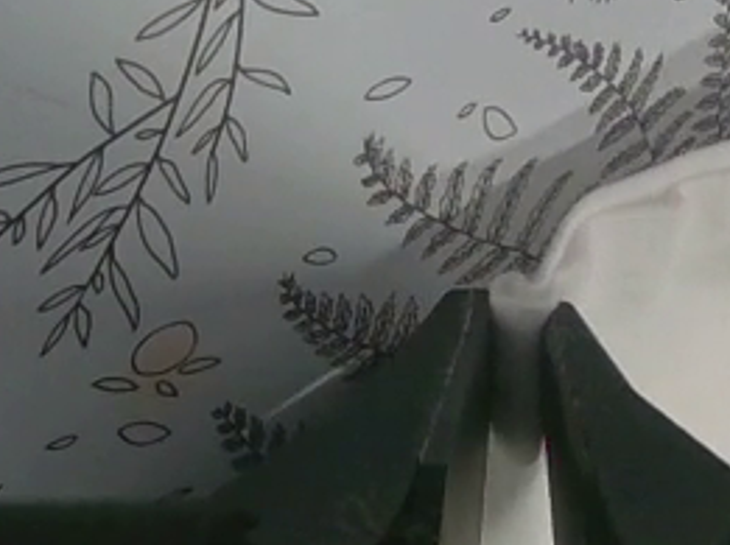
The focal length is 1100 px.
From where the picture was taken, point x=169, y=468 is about 14.0 centimetres away.
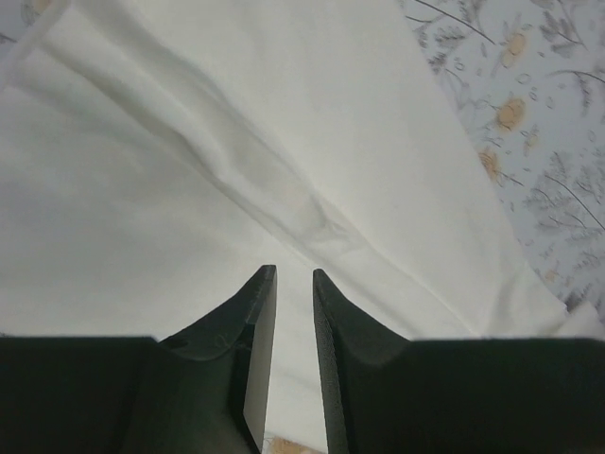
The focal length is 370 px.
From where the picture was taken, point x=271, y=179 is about 18.7 centimetres away.
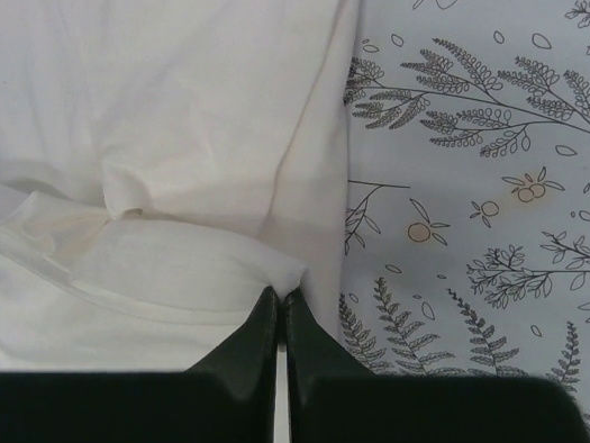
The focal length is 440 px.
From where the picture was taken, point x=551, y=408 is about 3.2 centimetres away.
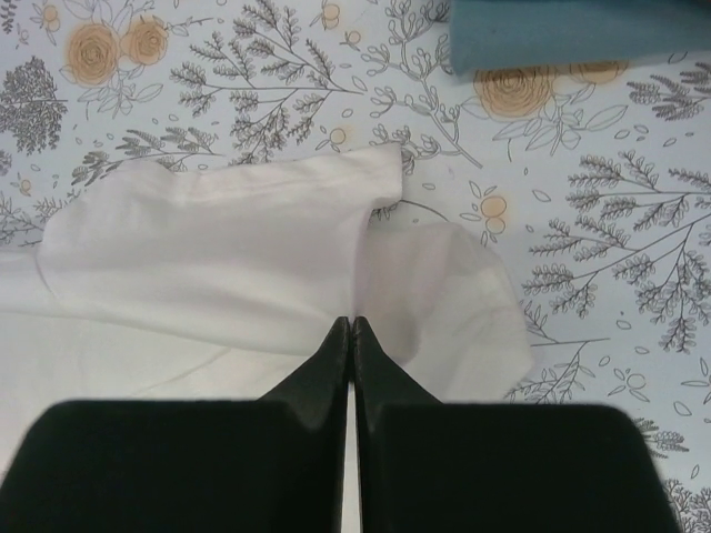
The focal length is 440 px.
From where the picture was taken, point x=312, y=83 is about 24.7 centimetres away.
